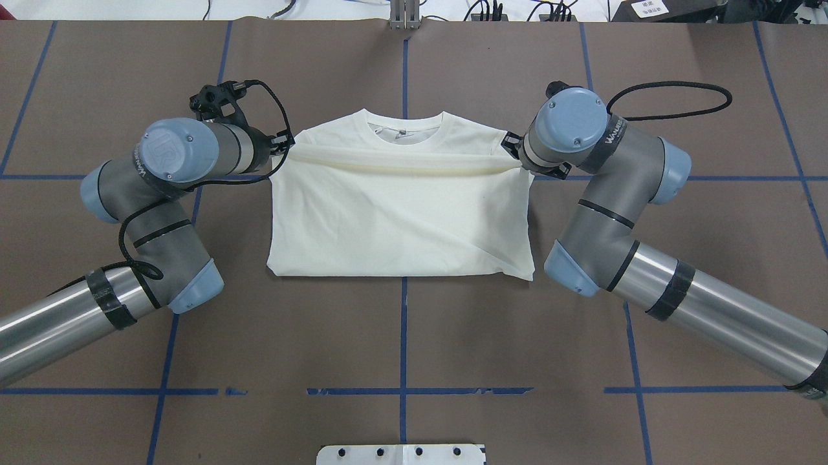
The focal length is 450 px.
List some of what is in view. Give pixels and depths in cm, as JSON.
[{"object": "aluminium frame post", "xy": [404, 14], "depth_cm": 99.2}]
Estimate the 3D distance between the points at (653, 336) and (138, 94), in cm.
112.9
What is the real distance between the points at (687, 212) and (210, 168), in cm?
85.2
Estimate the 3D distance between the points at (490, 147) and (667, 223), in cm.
36.9
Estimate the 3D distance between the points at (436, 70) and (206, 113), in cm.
51.7
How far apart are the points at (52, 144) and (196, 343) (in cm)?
52.3
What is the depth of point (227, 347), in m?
0.78
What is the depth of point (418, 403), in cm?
75.0
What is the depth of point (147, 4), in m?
1.20
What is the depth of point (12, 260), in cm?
82.4
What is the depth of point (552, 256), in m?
0.60
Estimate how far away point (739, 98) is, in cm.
97.8
